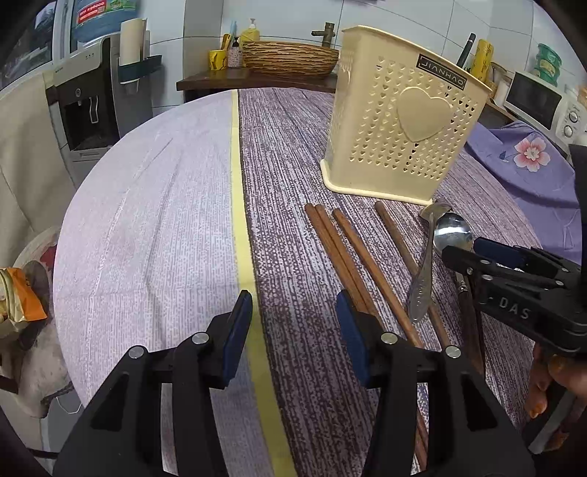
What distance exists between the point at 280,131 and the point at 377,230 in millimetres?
201

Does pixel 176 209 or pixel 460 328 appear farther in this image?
pixel 176 209

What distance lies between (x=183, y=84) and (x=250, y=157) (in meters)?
0.689

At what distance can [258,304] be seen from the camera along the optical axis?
12.9 centimetres

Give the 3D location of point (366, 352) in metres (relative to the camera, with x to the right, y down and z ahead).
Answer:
(0.026, 0.041, 0.070)

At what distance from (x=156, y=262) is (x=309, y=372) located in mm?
121

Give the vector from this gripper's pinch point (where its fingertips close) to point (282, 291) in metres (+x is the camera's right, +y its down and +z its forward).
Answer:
(-0.007, -0.001, 0.007)

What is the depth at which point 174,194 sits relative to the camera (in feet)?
0.605

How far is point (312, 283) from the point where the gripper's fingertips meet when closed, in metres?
0.019

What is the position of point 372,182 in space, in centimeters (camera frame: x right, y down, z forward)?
(7.8, -5.3, 20.7)

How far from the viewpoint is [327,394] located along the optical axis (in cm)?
9.8

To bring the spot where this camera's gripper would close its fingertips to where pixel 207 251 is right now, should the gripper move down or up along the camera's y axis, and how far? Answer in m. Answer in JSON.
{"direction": "up", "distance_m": 0.025}

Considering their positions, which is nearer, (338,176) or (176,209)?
(176,209)

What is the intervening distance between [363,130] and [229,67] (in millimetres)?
1021

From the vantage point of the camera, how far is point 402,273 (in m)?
0.157

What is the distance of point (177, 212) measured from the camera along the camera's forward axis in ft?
0.555

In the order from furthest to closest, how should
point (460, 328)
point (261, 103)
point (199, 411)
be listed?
point (261, 103) > point (460, 328) > point (199, 411)

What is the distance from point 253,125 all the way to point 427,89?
0.246m

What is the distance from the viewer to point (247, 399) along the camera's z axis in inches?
3.58

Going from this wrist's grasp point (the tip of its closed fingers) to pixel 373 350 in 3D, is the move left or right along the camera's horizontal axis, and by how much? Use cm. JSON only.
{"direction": "right", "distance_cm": 2.9}

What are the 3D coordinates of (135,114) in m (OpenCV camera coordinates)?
(-0.607, -0.472, 0.613)

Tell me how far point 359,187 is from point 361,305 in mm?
122

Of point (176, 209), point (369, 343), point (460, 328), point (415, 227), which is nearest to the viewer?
point (369, 343)

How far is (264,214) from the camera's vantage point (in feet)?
0.594

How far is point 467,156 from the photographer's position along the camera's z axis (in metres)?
0.412

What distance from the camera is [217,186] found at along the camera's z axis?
0.651ft

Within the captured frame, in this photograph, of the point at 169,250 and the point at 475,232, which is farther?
the point at 475,232
